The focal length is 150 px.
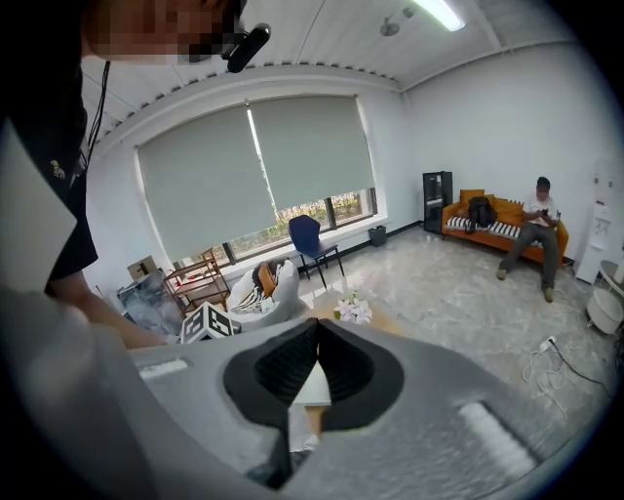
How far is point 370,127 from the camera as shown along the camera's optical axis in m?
2.00

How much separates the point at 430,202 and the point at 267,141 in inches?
111.20

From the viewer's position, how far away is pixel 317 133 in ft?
6.29

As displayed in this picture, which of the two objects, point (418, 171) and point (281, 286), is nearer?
point (281, 286)

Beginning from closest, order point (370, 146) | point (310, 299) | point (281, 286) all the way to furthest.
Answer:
point (281, 286), point (310, 299), point (370, 146)

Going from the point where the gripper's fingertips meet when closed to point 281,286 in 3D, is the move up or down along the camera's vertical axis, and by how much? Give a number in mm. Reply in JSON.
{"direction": "down", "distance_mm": 351}

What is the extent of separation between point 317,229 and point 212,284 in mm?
1543

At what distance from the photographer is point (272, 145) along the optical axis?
5.847ft

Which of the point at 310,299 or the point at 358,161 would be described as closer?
the point at 310,299

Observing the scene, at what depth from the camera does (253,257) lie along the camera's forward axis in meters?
2.19

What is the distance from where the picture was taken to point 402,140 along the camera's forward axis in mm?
2192

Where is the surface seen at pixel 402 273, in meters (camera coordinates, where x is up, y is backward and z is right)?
(-0.337, -1.606, 1.048)

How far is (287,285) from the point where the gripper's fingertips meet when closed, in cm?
137.3

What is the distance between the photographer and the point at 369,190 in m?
2.64

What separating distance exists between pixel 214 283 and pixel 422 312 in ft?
7.31

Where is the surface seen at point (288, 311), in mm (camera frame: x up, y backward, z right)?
(-630, -1344, -260)

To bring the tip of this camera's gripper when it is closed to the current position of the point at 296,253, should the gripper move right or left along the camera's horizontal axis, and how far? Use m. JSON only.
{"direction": "left", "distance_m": 0.253}

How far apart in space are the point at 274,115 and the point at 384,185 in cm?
206.5

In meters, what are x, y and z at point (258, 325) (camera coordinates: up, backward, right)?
(-0.699, -1.155, -0.492)

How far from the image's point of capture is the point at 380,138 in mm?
2066

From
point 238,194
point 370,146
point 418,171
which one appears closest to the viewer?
point 238,194

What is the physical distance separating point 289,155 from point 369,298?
210.2cm

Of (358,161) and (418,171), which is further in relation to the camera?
(418,171)

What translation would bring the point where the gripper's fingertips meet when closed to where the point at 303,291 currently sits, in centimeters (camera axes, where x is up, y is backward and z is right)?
(-52.1, -169.8, -13.5)

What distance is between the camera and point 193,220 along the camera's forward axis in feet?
5.61

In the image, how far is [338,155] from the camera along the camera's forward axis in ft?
6.96

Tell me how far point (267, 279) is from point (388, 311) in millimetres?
1286
